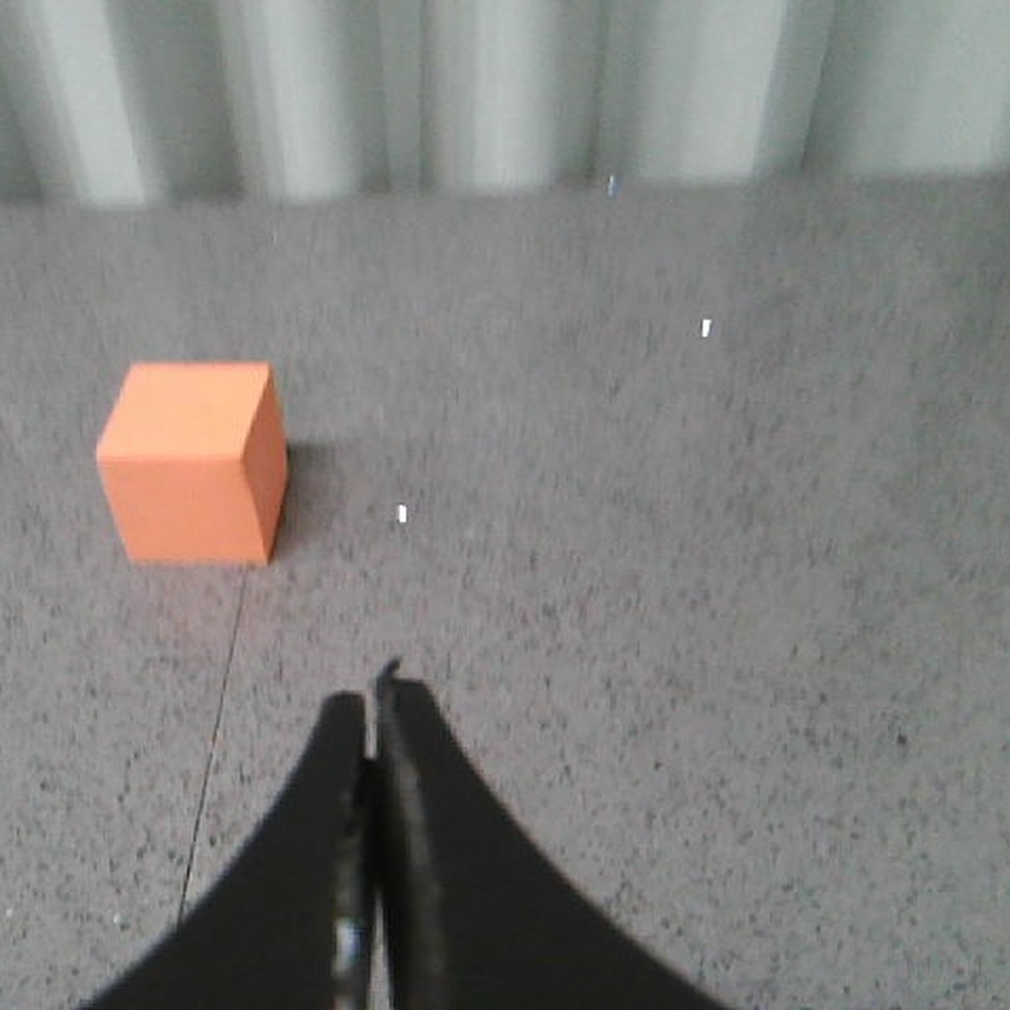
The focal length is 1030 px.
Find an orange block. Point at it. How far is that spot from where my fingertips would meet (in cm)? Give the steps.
Where the fingertips would meet: at (386, 765), depth ≈ 11.7 cm
Orange block: at (190, 453), depth ≈ 39.9 cm
Forward = object depth - fingertip depth = 39.9 - 11.7 = 28.2 cm
Right of the fingertips ≈ -6.8 cm
Down from the fingertips ≈ -4.2 cm
Straight-line distance = √(forward² + right² + down²) = √(28.2² + (-6.8)² + (-4.2)²) = 29.3 cm
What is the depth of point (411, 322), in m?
0.560
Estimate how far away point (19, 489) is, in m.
0.481
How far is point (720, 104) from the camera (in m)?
0.638
